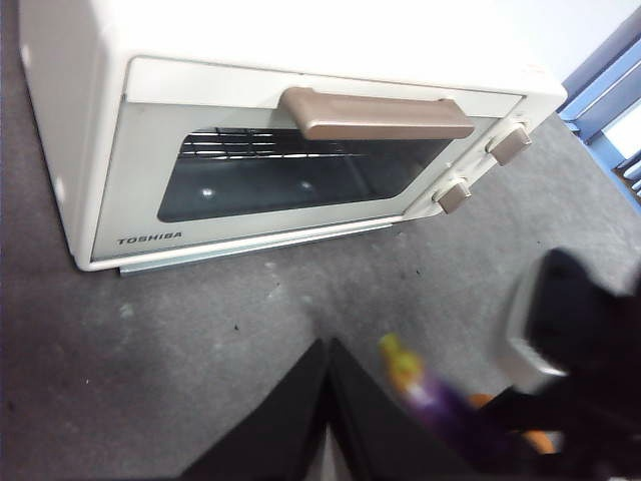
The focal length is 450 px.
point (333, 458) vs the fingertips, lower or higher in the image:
Lower.
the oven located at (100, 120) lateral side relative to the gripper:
Left.
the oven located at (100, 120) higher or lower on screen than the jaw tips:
Higher.
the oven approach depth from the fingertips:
10.6 centimetres.
